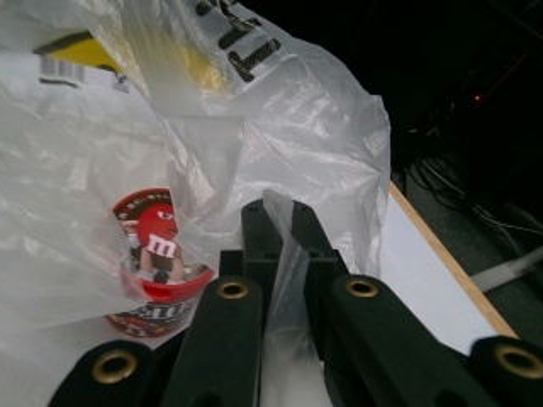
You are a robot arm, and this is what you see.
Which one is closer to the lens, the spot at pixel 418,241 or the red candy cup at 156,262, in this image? red candy cup at 156,262
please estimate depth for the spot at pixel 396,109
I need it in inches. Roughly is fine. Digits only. 60
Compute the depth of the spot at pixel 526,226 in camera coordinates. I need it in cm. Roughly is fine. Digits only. 178
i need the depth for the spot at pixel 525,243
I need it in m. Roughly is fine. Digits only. 1.72
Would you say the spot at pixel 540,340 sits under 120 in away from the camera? Yes
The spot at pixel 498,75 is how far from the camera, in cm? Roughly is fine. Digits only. 163
